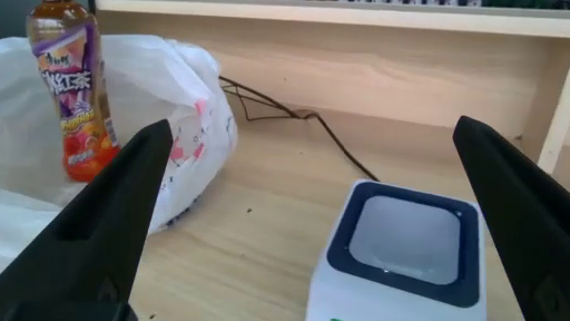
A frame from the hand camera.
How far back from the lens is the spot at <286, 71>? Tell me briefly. 655 millimetres or so.
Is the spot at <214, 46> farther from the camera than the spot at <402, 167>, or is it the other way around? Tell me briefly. The spot at <214, 46>, it's more distant.
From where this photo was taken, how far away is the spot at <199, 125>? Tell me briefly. About 489 millimetres from the camera.
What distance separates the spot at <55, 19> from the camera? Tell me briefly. I'd estimate 375 millimetres.
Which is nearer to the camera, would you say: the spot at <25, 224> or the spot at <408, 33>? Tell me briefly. It looks like the spot at <25, 224> is nearer.
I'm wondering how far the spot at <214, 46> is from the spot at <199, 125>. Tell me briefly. Roughly 264 millimetres.
